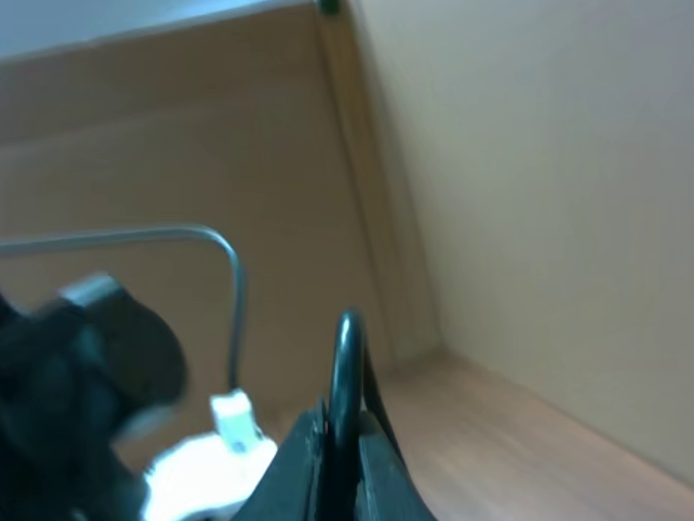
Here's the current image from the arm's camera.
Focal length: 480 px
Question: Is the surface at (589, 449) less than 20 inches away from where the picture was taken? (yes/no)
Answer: no

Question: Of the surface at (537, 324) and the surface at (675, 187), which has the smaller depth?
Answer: the surface at (675, 187)

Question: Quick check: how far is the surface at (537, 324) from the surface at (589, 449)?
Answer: about 6.9 inches

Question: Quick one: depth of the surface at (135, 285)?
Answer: about 34.1 inches

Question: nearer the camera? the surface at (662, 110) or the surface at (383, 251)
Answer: the surface at (662, 110)

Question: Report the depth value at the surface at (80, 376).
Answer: about 7.8 inches

